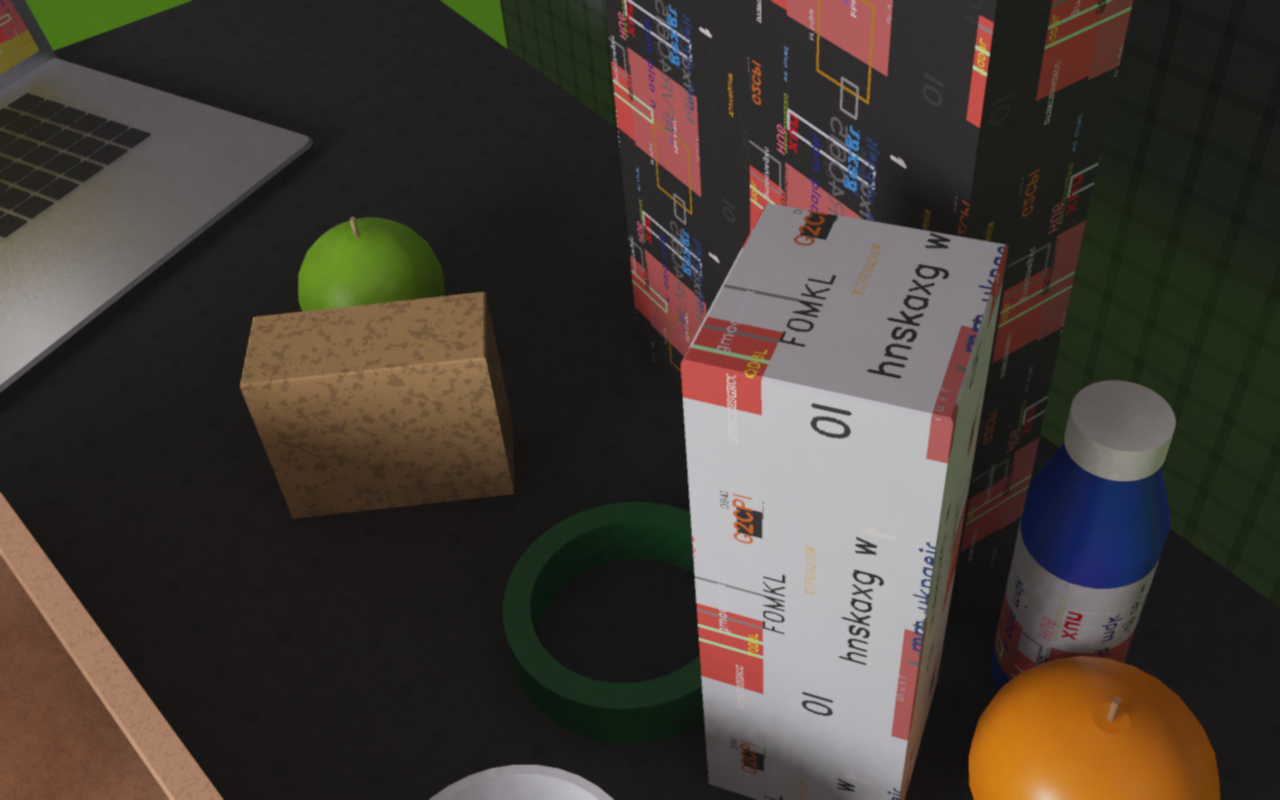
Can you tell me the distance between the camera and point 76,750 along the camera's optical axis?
1.613ft

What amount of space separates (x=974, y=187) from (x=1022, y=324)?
0.076 meters

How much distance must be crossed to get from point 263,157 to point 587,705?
0.432 meters

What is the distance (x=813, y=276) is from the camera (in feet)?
1.108

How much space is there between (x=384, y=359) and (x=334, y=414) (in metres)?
0.033

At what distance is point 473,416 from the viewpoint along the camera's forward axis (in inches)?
21.06

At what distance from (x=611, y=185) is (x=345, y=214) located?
0.151 m

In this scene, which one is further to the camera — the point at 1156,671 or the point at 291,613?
the point at 291,613

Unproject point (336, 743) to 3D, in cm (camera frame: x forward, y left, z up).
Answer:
(48.9, 11.5, -13.0)

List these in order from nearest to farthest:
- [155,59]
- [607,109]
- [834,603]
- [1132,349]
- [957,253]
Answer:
[957,253] < [834,603] < [1132,349] < [155,59] < [607,109]

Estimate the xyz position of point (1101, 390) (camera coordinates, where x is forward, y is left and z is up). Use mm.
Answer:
(398, -142, 3)

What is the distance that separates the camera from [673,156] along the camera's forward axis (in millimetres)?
511

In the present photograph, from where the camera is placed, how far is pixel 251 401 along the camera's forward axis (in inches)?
20.42

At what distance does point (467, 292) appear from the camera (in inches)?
26.49

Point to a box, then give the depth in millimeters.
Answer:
(381,404), 526 millimeters

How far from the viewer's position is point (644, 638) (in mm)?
513

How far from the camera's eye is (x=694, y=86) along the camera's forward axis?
0.472 metres

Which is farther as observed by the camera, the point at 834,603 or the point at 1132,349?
the point at 1132,349
